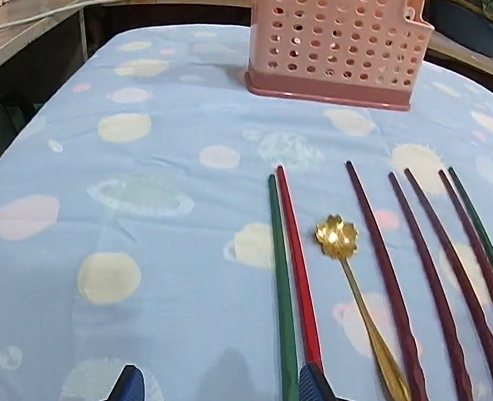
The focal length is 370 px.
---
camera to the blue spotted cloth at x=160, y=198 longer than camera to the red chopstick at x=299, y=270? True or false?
true

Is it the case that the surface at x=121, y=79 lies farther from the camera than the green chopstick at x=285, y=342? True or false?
true

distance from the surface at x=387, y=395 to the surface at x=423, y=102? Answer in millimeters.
They're about 378 mm apart.

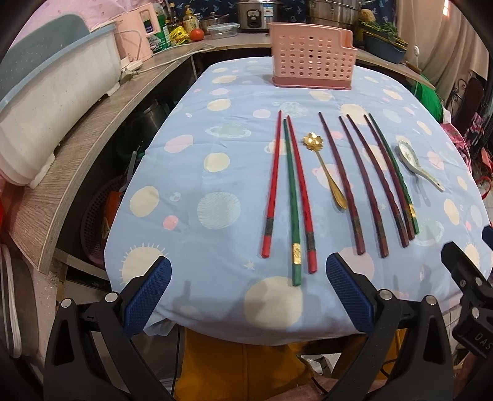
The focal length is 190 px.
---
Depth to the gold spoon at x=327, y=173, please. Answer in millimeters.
It's 217 mm away.

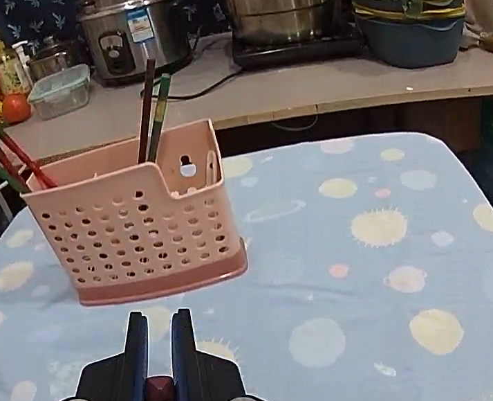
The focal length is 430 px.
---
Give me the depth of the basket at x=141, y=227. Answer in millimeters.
I'd say 381 mm.

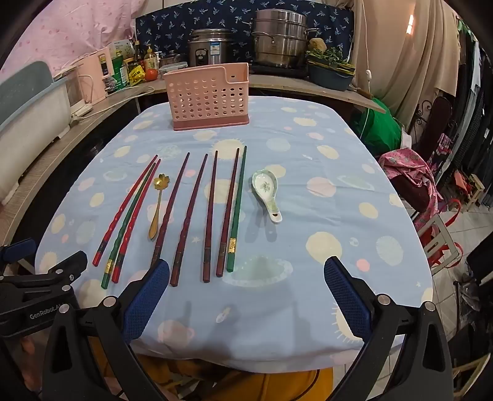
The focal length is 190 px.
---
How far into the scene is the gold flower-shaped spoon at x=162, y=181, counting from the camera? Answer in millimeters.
About 283 mm.

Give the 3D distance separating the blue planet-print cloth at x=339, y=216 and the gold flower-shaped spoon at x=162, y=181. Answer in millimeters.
That's roughly 274 mm.

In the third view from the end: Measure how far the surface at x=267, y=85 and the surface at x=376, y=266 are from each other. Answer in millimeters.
My estimate is 389 mm.

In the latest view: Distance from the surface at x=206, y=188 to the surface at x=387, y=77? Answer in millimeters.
approx 1390 mm

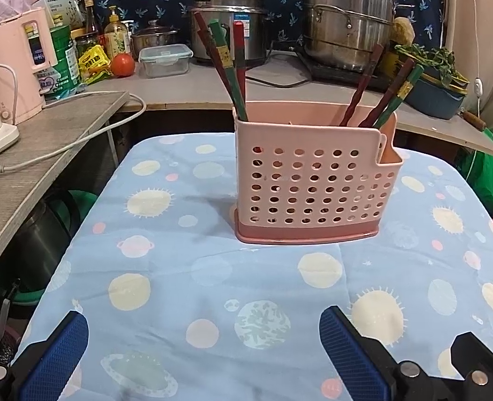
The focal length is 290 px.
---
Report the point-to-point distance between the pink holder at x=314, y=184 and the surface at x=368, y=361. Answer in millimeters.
Around 225 mm.

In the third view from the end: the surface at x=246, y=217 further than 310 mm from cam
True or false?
true

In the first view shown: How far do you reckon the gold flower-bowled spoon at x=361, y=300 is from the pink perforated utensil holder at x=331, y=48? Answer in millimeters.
Roughly 250 mm.

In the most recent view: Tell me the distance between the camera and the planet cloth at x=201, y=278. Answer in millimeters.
About 287 mm from the camera.

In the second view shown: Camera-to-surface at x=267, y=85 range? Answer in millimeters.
Around 358 mm.

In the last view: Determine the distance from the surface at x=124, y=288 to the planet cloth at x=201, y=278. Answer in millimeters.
81 mm or so.

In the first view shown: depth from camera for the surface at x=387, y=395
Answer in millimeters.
Depth: 150 mm.

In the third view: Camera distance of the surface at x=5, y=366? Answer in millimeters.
The surface at x=5, y=366 sits about 366 mm away.

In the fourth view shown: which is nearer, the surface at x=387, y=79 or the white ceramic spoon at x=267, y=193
The white ceramic spoon at x=267, y=193 is nearer.

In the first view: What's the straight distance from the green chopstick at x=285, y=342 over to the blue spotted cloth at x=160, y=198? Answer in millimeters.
My estimate is 123 mm.

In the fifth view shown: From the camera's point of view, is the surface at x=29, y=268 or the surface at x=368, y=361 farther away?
Farther: the surface at x=29, y=268

